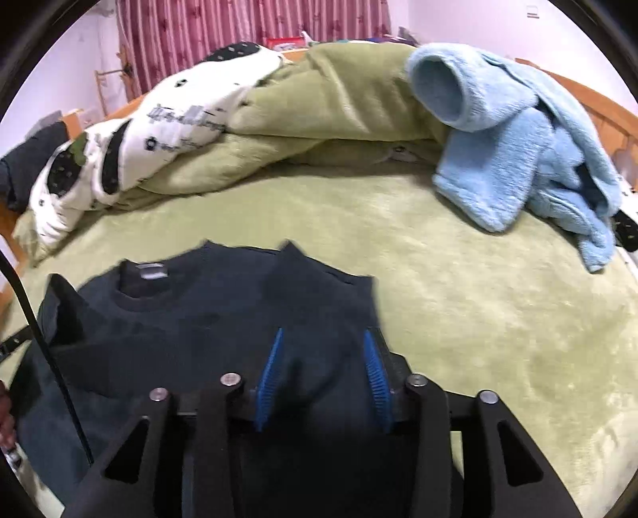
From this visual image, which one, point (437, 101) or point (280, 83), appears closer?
point (437, 101)

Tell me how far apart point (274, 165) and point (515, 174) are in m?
0.40

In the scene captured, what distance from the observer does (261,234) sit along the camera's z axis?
297mm

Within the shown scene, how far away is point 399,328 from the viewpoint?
198 mm

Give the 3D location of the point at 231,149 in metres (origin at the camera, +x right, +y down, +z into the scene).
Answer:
(-0.155, -0.205, 0.357)

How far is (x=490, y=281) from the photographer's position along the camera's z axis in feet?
0.72

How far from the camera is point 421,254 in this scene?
0.837 feet

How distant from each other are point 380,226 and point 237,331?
20.2cm

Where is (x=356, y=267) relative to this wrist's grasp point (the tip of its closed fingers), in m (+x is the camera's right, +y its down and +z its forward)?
(0.032, -0.040, 0.119)

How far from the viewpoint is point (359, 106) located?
0.975 ft

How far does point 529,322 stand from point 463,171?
0.692ft

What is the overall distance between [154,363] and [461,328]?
10.67 inches

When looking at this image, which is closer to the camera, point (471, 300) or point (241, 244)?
point (471, 300)

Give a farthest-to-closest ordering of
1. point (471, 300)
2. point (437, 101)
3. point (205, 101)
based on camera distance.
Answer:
1. point (205, 101)
2. point (437, 101)
3. point (471, 300)

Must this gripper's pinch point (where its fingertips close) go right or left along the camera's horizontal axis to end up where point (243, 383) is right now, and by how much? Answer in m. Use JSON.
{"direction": "left", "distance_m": 0.029}

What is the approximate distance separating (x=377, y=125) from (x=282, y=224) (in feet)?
0.68

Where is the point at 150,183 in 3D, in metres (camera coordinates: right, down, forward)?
(-0.346, -0.177, 0.378)

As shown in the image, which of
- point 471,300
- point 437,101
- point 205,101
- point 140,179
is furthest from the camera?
point 140,179

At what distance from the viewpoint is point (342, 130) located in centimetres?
32.4

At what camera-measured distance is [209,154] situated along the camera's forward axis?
361 millimetres

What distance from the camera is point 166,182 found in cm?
37.7

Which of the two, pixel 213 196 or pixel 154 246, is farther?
pixel 213 196

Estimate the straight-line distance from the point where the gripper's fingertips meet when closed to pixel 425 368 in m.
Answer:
0.10

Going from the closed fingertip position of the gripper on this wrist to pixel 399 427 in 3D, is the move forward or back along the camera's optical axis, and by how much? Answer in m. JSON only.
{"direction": "back", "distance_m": 0.065}

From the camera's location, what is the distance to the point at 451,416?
0.06 metres

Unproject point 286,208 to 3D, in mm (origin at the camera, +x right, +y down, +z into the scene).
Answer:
(-53, -87, 331)

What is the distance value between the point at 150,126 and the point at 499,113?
524 mm
